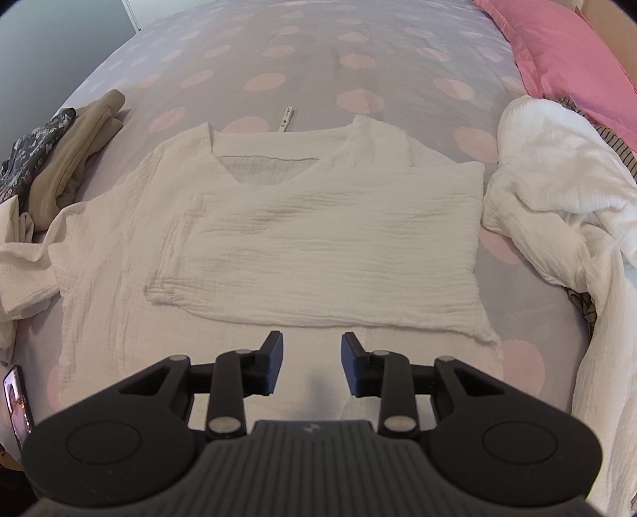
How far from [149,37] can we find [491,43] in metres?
1.203

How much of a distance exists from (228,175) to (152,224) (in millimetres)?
111

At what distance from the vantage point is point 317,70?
1.454ft

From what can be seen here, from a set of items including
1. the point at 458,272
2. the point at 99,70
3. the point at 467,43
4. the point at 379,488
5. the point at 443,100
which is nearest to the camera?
the point at 379,488

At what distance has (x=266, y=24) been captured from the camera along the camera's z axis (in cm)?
60.4

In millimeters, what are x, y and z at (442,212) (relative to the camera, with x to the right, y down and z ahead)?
(128, -54, 268)

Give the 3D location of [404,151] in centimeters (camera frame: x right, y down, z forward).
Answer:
(11.1, -13.9, 32.4)

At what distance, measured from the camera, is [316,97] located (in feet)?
1.319

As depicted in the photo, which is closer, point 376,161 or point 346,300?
point 346,300

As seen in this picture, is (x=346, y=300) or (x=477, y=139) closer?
(x=346, y=300)

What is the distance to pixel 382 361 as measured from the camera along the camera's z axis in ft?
0.302

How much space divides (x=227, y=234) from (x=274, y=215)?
53 millimetres

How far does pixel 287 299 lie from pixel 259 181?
15.6cm

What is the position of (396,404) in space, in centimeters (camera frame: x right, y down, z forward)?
(2.0, 3.3, 6.4)

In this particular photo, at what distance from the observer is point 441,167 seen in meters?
0.291

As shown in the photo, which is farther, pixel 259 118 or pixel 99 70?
pixel 99 70

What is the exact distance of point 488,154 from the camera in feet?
1.064

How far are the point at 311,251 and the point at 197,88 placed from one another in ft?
1.432

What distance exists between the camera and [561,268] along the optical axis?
223 millimetres

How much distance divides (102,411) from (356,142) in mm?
363

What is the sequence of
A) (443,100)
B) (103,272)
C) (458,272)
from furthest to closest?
(443,100)
(103,272)
(458,272)

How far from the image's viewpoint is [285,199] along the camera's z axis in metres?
0.306

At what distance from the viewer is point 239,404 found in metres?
0.063
